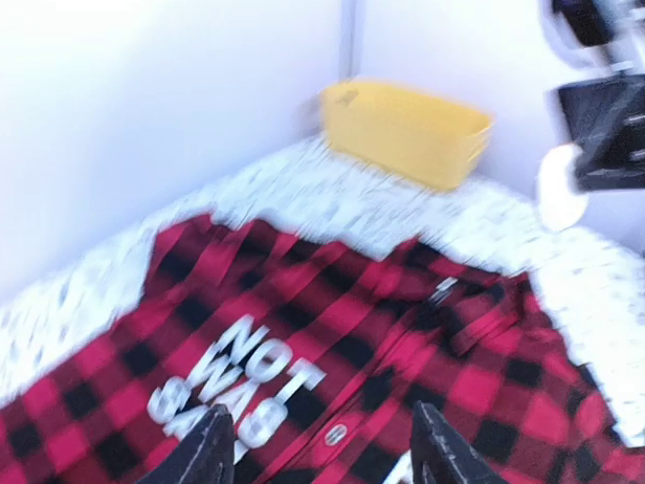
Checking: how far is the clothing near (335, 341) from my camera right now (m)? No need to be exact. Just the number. 0.34
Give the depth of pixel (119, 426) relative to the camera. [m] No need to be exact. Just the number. 0.25
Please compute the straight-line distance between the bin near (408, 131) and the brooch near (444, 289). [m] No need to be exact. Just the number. 0.27
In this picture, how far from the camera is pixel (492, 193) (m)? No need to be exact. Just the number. 0.59
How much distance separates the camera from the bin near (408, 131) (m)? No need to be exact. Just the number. 0.53
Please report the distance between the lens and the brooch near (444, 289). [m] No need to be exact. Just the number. 0.39
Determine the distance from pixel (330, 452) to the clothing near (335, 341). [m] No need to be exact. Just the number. 0.11
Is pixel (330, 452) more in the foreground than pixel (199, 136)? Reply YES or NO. YES.
